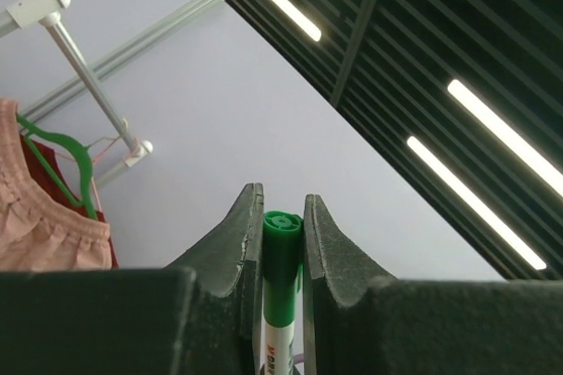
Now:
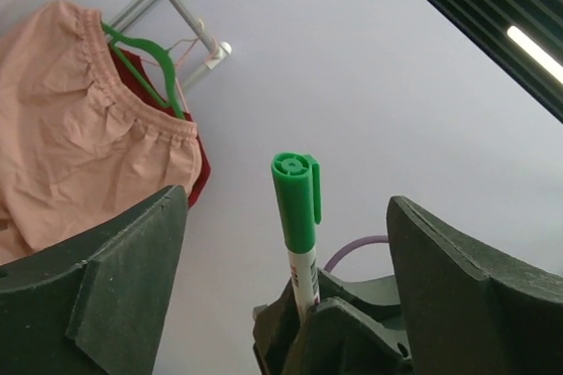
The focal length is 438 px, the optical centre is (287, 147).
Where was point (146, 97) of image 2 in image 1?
[57, 194]
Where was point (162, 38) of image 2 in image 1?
[82, 135]
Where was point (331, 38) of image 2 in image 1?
[252, 145]
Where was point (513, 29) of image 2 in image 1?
[412, 140]
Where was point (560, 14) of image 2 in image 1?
[450, 131]
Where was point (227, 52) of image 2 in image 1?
[148, 151]
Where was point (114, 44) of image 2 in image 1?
[28, 137]
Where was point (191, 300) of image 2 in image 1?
out of view
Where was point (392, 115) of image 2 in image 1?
hidden
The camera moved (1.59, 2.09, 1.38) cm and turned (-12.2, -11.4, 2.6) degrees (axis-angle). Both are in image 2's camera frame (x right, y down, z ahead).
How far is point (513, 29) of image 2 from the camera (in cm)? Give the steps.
Same point in image 1: (412, 140)
Lens distortion: small
With the camera's turn undone = (412, 140) rotated by (12.2, 11.4, -2.6) degrees = (516, 31)
Disparity in x = 516 - 513 = 3 px, too small to triangulate
Estimated depth ≈ 261.7 cm
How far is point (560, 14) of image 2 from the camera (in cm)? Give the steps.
Same point in image 1: (450, 131)
Lens distortion: small
With the camera's turn undone = (450, 131) rotated by (12.2, 11.4, -2.6) degrees = (564, 18)
Disparity in x = 564 - 560 = 4 px, too small to triangulate
Estimated depth ≈ 220.4 cm
